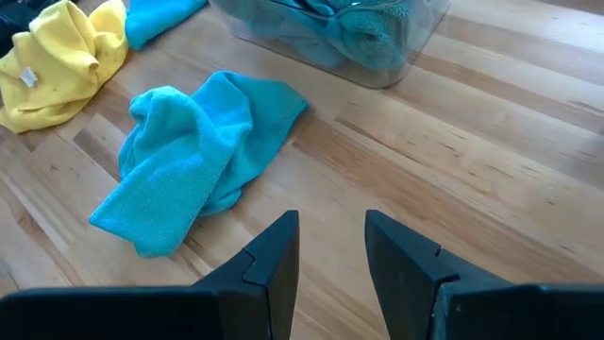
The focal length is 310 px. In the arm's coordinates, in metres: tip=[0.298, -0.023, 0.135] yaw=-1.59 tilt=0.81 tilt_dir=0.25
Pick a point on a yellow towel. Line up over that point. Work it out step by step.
Yellow towel: at (66, 57)
Spot straight below the gripper: (372, 267)
Offset right in the image ≈ -0.346 m
Offset up in the image ≈ 0.250 m
Image right, in the arm's axes = (cos(yaw), sin(yaw)) = (cos(-1.59), sin(-1.59)) = (-0.019, -1.000)
Image up, in the arm's axes = (-sin(yaw), cos(yaw)) = (1.000, -0.019)
Move = offset right * image right + offset up * image up = -0.346 * (-0.019, -1.000) + 0.250 * (1.000, -0.019) = (0.257, 0.341) m
New position = tip + move = (0.298, -0.023) + (0.257, 0.341) = (0.555, 0.318) m
Distance to move = sqrt(0.257^2 + 0.341^2) = 0.427 m
Lined up before the move (within 0.02 m)? 0.427 >= 0.02, so no
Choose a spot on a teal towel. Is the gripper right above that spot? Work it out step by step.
Teal towel: at (206, 138)
Spot straight below the gripper: (372, 267)
Offset right in the image ≈ -0.125 m
Offset up in the image ≈ 0.102 m
Image right, in the arm's axes = (cos(yaw), sin(yaw)) = (cos(-1.59), sin(-1.59)) = (-0.019, -1.000)
Image up, in the arm's axes = (-sin(yaw), cos(yaw)) = (1.000, -0.019)
Move = offset right * image right + offset up * image up = -0.125 * (-0.019, -1.000) + 0.102 * (1.000, -0.019) = (0.104, 0.123) m
New position = tip + move = (0.298, -0.023) + (0.104, 0.123) = (0.402, 0.100) m
Distance to move = sqrt(0.104^2 + 0.123^2) = 0.161 m
Lined up (within 0.02 m)? 0.161 >= 0.02, so no
